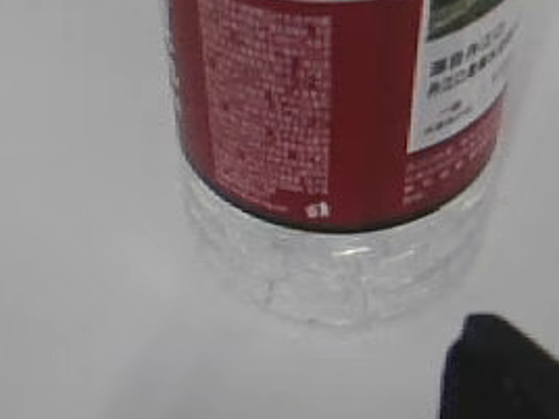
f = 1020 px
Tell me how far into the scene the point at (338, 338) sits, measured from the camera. Roughly 21.9 cm.
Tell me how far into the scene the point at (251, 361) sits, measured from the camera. Roughly 21.5 cm.
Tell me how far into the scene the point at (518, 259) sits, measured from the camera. Roughly 23.1 cm.
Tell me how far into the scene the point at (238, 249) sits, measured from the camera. Roughly 20.9 cm.
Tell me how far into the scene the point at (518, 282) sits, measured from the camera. Roughly 22.7 cm.
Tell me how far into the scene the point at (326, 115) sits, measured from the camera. Roughly 16.8 cm.
